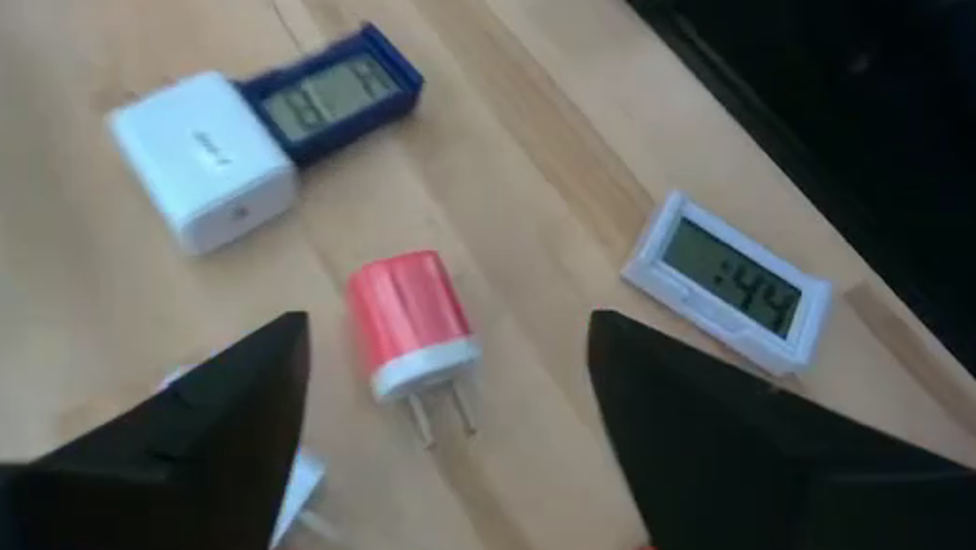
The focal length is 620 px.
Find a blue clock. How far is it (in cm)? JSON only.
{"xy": [323, 99], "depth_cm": 21.2}
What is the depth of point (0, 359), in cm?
16.6
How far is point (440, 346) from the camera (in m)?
0.156
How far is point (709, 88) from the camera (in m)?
0.260
